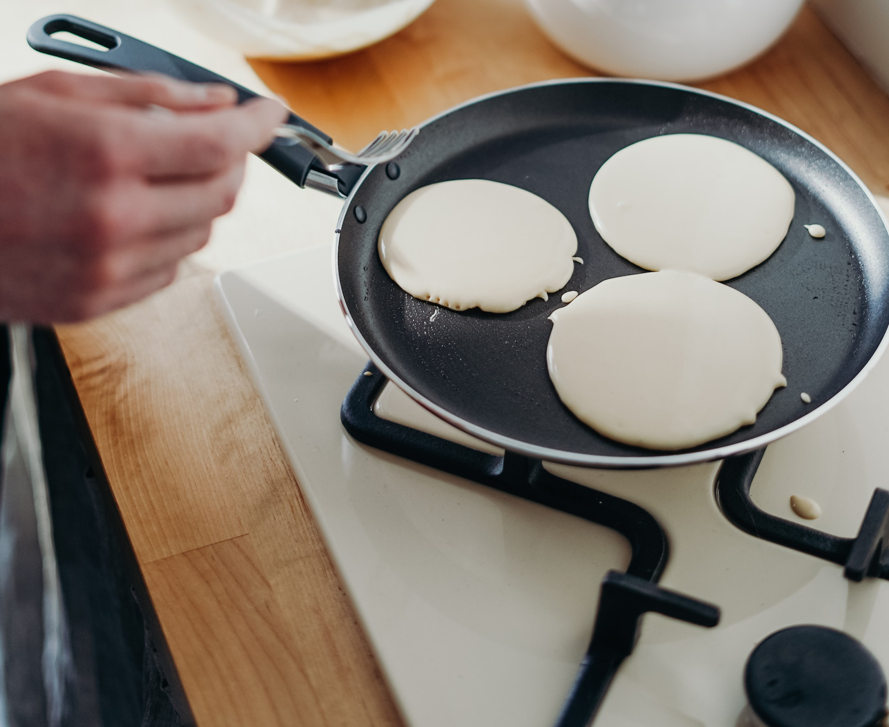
Planning a pinch grasp on the pale pancake batter near <664, 359>: how wide is it?
4.0 inches
Between the metal fork near <341, 155> and the pan handle near <185, 70>, how far is it?
3.4 inches
If you measured the pan handle near <185, 70> with a tape, what would you get along its longest side?
6.3 inches
What depth would a depth sensor at the camera report for the pale pancake batter near <664, 359>?
20.5 inches
How far are the black burner grate near <565, 499> and the pale pancake batter near <664, 359> from each other?
3.1 inches
